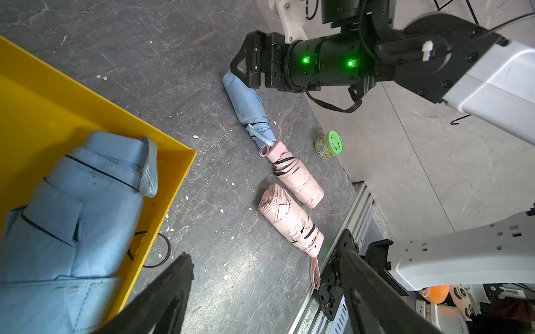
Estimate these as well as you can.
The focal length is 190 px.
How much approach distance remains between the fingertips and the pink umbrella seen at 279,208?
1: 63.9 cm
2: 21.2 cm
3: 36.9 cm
2
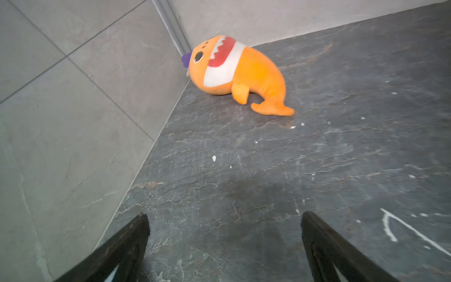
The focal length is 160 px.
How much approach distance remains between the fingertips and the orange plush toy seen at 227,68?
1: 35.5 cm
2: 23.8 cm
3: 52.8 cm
2
